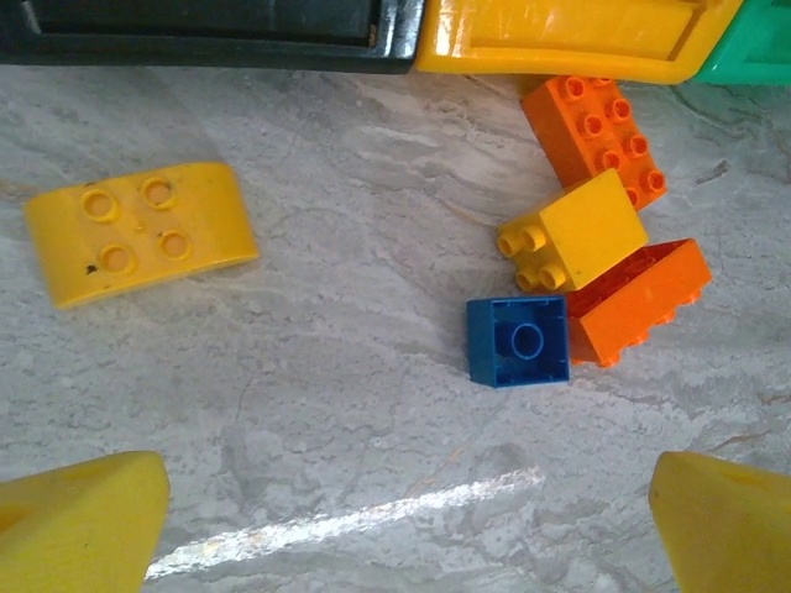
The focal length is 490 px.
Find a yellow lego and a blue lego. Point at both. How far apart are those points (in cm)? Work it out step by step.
Yellow lego: at (580, 234), depth ~ 17.3 cm
Blue lego: at (519, 342), depth ~ 18.0 cm
Offset in the image plane ~ 4.4 cm
Depth offset = 18.0 - 17.3 = 0.7 cm
Distance = sqrt(offset in the image plane**2 + depth offset**2) = sqrt(4.4**2 + 0.7**2) = 4.5 cm
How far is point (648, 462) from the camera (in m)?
0.216
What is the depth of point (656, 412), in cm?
21.9
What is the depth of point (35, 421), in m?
0.147
